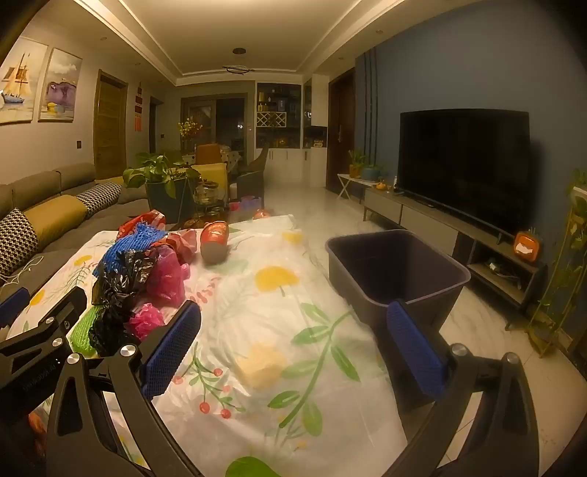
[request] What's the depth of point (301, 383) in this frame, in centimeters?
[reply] 23.0 cm from the camera.
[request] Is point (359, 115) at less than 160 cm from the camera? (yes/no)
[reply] no
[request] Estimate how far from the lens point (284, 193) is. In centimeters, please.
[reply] I'd say 376.4 cm.
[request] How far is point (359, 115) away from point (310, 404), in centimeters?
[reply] Somewhere around 345.6 cm.
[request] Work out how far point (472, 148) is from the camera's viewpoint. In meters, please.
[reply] 1.108 m from the camera.
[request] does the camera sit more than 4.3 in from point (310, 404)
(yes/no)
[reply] yes
